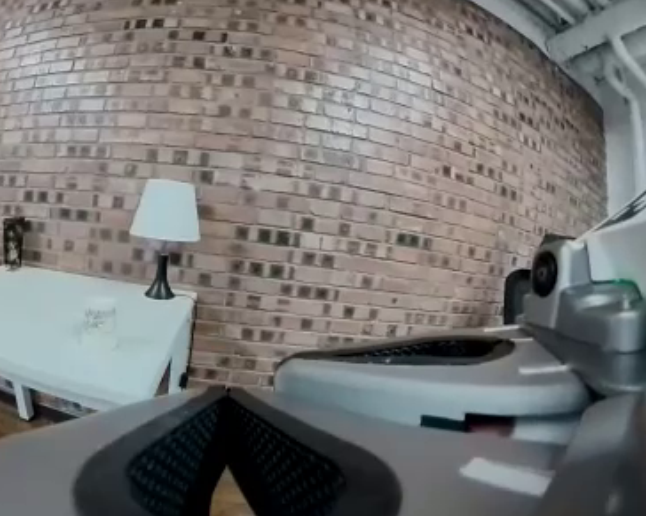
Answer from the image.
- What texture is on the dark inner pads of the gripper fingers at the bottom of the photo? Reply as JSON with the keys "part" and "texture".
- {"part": "gripper finger pads", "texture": "small raised bumps or a dotted grid"}
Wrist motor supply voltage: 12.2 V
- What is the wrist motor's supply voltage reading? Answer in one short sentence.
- The wrist motor's supply voltage reads 12.2 V.
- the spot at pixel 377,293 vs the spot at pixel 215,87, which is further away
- The spot at pixel 377,293.
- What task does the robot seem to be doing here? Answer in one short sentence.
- No clear task is visible, as the gripper isn't holding or touching any object.
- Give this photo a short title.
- Gripper view of a lamp-lit corner table
